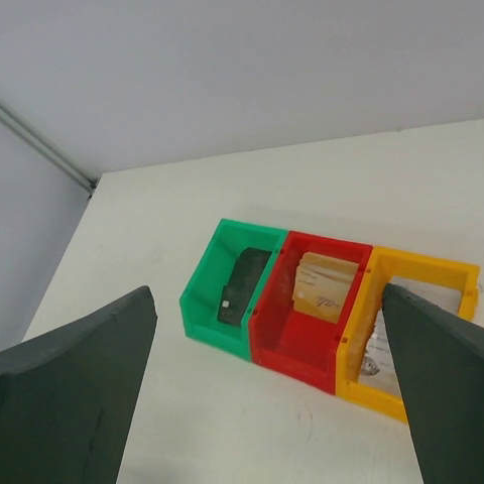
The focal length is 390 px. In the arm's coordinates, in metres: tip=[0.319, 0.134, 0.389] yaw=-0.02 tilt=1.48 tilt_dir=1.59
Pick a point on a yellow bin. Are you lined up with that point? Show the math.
Yellow bin: pixel (387, 262)
Spot straight below the gripper: (403, 434)
Error right in the image ≈ 0.021 m, ignoring height (the point only appears left of the landing spot because of the viewpoint)
Error up in the image ≈ 0.183 m
Image right, in the arm's axes = (cos(yaw), sin(yaw)) = (cos(-0.02), sin(-0.02)) = (1.000, -0.020)
Image up, in the arm's axes = (-sin(yaw), cos(yaw)) = (0.020, 1.000)
Move = error right × image right + error up × image up = 0.021 × (1.000, -0.020) + 0.183 × (0.020, 1.000) = (0.025, 0.183) m
Target = tip + move = (0.319, 0.134) + (0.025, 0.183) = (0.344, 0.317) m
Length of the move = √(0.025² + 0.183²) = 0.185 m
Lined up (within 0.02 m)? 0.185 ≥ 0.02, so no
